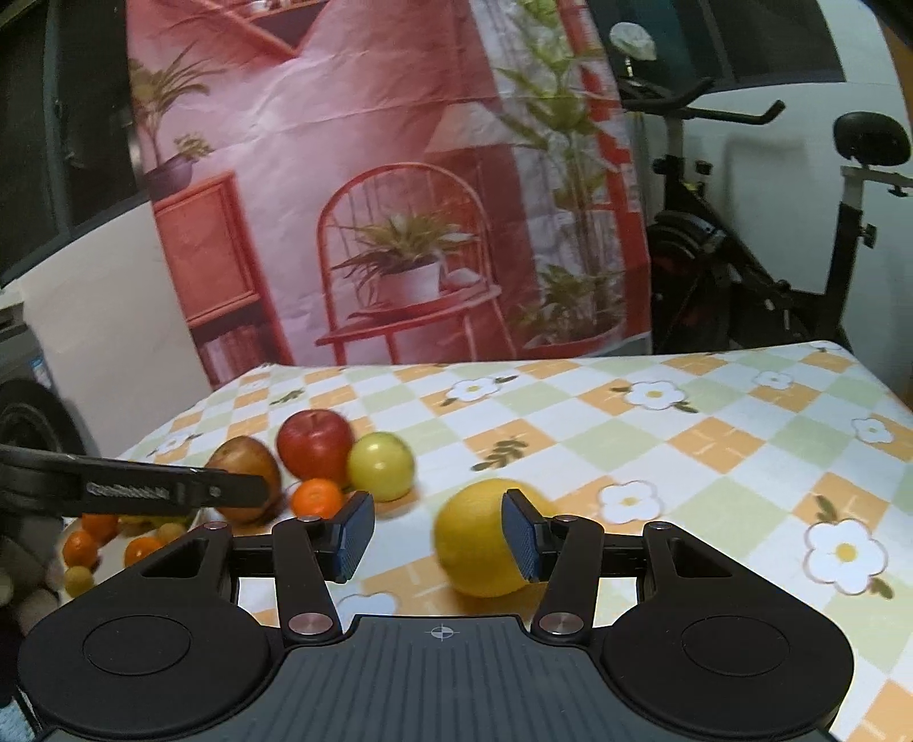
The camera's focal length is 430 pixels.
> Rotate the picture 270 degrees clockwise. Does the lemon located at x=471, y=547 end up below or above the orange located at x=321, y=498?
above
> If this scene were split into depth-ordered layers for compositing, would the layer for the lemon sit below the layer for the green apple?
no
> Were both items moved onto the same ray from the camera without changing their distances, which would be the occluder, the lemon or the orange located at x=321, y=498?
the lemon
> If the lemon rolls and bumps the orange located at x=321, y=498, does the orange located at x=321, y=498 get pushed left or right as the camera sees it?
left
